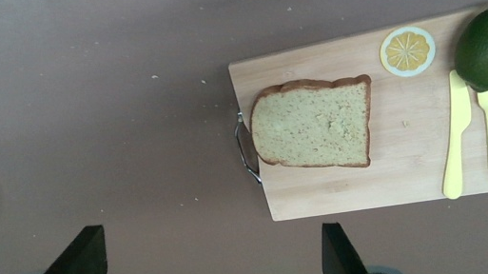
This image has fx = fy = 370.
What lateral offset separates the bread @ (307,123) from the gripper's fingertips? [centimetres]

right by 9.6

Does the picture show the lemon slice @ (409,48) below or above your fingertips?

above

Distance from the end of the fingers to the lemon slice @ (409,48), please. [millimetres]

335

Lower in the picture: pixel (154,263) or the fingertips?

pixel (154,263)

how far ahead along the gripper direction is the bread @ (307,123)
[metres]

0.280

